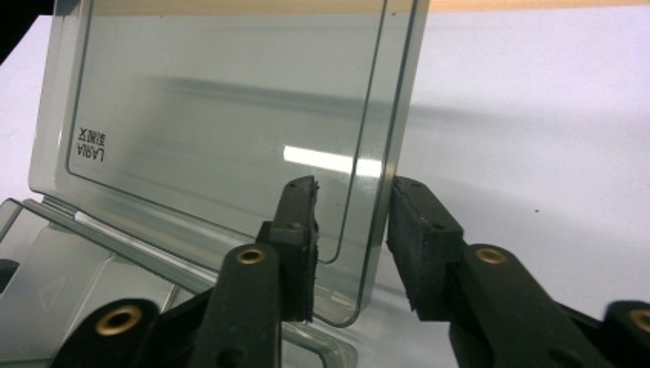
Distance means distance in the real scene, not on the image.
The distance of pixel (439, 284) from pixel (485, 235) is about 7cm.
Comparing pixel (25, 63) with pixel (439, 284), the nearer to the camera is pixel (439, 284).
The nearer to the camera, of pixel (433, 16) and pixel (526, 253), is pixel (526, 253).
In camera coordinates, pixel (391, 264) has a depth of 12cm.
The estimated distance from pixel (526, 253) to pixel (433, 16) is 13cm.
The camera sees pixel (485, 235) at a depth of 13cm.
